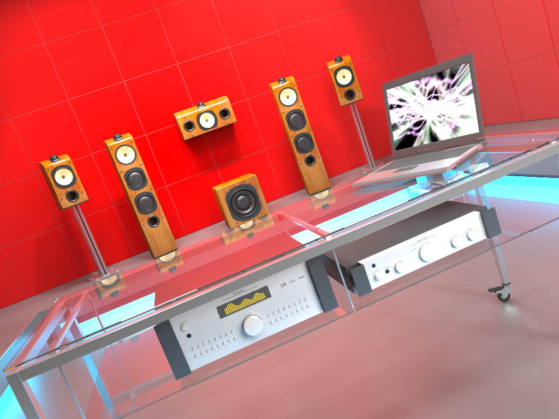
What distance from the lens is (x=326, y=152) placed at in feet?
15.8

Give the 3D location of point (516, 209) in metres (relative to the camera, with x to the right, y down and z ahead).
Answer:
(0.73, 0.00, 1.49)

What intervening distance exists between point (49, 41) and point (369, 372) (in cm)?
387

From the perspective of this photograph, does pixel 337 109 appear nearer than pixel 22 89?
No

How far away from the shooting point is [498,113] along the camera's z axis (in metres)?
4.40

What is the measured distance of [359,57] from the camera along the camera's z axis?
479 centimetres

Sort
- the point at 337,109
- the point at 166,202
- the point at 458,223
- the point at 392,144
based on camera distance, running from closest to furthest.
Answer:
the point at 458,223
the point at 392,144
the point at 166,202
the point at 337,109

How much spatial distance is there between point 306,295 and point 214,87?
361cm

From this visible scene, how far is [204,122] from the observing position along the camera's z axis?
4.30m

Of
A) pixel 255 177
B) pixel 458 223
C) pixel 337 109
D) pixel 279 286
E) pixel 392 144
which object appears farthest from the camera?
pixel 337 109

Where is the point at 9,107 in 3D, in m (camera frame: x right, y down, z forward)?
(-2.30, -0.87, 4.12)

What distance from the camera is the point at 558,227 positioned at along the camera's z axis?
96.0 inches

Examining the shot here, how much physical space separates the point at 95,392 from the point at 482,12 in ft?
13.8

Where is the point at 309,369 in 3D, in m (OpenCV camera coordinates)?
(0.12, 0.65, 1.97)

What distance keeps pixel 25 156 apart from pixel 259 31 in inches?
93.4

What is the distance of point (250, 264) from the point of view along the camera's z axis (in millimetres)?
1139

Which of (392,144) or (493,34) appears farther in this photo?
(493,34)

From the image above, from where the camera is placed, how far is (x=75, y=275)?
4381 mm

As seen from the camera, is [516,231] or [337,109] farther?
[337,109]

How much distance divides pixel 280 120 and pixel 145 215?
1607 millimetres

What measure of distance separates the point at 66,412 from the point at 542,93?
395cm

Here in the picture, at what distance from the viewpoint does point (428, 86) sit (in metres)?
1.60

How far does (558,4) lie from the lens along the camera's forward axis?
134 inches
